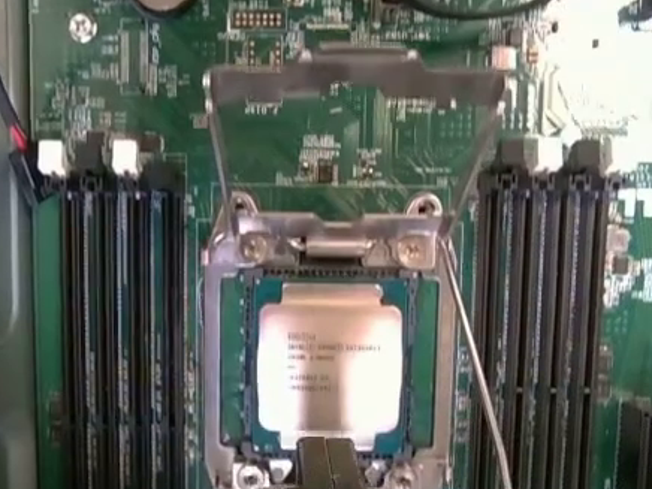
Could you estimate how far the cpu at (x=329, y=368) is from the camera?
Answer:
17.2 cm.
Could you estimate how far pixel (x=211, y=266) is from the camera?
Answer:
17.5 cm.
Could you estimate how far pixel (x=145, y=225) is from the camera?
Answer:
17.4 cm.
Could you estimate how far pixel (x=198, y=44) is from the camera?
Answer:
17.8 cm.
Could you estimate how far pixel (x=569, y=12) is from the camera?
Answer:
18.4 cm.
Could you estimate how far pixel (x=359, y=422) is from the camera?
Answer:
17.3 cm.
